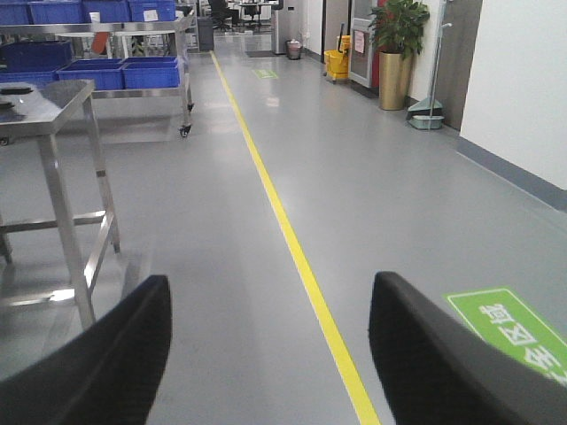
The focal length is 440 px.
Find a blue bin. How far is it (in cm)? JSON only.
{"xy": [140, 74], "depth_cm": 339.0}
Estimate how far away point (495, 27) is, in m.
2.691
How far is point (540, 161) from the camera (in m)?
2.455
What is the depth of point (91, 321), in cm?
146.5
